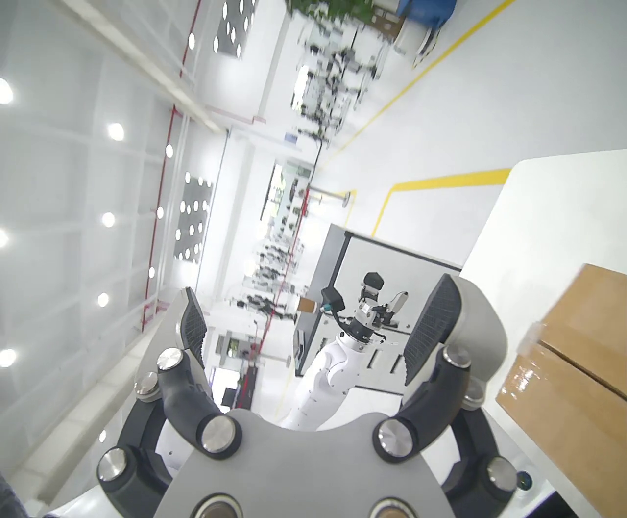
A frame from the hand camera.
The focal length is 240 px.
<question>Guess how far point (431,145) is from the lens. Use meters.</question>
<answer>2.146</answer>
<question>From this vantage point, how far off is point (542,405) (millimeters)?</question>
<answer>282</answer>
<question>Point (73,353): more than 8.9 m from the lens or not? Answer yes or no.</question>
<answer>no</answer>
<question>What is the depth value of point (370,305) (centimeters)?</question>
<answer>53.0</answer>
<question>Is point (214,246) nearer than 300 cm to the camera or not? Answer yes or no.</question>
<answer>no</answer>
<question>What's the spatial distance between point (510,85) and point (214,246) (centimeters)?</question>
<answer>603.9</answer>
